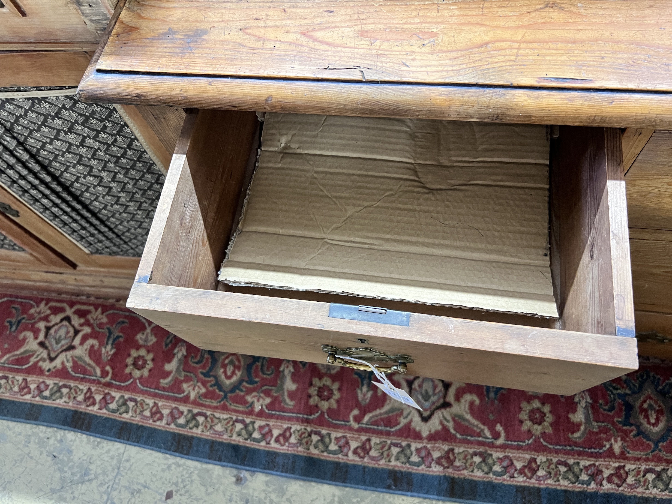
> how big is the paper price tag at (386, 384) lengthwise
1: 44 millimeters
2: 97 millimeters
2
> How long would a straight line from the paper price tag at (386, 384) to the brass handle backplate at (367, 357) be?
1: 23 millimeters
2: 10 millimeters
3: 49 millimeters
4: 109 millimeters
3
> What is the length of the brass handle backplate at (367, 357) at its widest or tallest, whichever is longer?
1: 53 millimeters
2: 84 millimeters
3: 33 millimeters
2
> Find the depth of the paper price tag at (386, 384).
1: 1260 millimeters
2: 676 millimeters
2
